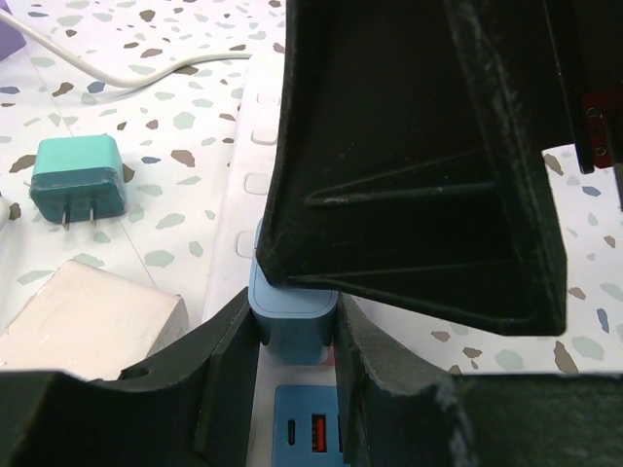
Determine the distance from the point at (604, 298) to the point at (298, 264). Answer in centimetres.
23.3 centimetres
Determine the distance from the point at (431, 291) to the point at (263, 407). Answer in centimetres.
11.5 centimetres
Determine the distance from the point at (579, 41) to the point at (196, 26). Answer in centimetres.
37.2 centimetres
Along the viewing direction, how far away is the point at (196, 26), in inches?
14.4 inches
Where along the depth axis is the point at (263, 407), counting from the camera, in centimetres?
15.9 centimetres
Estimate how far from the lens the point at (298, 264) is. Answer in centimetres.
10.2 centimetres
